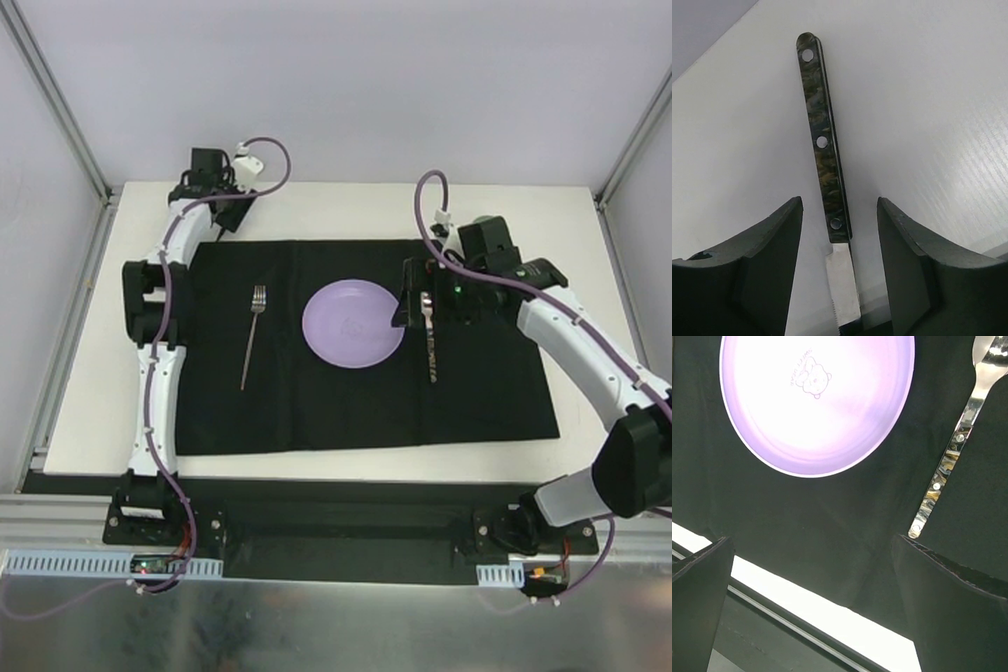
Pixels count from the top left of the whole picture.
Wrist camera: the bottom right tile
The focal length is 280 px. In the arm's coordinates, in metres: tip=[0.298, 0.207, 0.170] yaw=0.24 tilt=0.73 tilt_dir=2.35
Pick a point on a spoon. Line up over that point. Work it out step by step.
Spoon: at (956, 442)
Going straight down, the gripper lands at: (876, 491)
Gap right in the picture ≈ 0.069 m
Gap up in the picture ≈ 0.050 m
Picture right, in the arm's axes = (cos(yaw), sin(yaw)) = (cos(0.24), sin(0.24)) = (0.971, 0.238)
Picture up, in the arm's axes = (-sin(yaw), cos(yaw)) = (-0.238, 0.971)
Move = gap right × picture right + gap up × picture up = 0.069 × (0.971, 0.238) + 0.050 × (-0.238, 0.971) = (0.055, 0.065) m
Goal = tip + move = (0.298, 0.207) + (0.055, 0.065) = (0.353, 0.272) m
Length of the move = √(0.055² + 0.065²) = 0.085 m
Lined up to begin with (within 0.02 m)? 0.085 ≥ 0.02, so no
